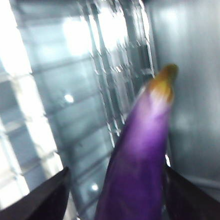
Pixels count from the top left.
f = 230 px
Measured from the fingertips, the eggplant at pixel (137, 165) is 19 millimetres away.
